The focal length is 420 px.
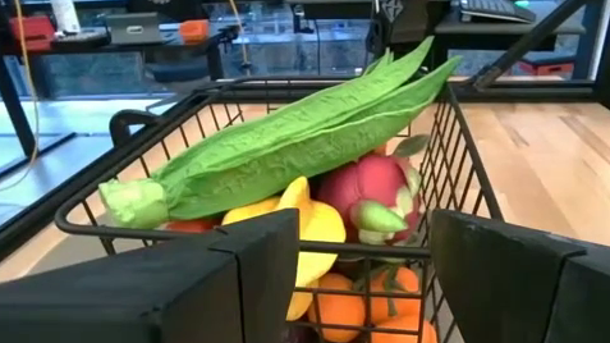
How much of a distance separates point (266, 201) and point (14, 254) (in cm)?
30.8

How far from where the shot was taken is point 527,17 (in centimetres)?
97.1

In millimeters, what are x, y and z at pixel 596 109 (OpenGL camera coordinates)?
(523, 111, -703)

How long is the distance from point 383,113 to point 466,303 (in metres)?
0.241

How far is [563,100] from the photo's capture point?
0.741m

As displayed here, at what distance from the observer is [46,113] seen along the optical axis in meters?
3.495

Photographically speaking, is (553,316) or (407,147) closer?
(553,316)

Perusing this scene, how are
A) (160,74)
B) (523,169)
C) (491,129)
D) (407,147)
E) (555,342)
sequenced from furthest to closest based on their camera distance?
(160,74) → (491,129) → (523,169) → (407,147) → (555,342)

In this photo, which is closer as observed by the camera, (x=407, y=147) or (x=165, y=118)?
(x=407, y=147)

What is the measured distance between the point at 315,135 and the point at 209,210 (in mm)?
87

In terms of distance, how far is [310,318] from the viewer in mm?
259

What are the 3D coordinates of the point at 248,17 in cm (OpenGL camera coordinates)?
(-41.8, 115.6, -308.5)

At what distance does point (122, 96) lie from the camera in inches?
133.19

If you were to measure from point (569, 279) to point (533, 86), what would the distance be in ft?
2.765

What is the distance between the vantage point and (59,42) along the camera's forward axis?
2.057m

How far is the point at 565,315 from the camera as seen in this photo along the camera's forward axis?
0.060 metres

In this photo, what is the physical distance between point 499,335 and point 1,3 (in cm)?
260.3

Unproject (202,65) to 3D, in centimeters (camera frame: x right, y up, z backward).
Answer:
(-66.1, 68.8, -271.1)

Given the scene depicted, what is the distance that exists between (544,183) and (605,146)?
0.173 metres

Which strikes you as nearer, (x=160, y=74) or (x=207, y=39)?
(x=207, y=39)

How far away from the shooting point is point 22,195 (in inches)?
100.34

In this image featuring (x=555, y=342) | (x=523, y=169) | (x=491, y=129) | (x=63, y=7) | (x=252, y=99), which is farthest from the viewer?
(x=63, y=7)

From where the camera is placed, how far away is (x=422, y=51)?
1.273 feet
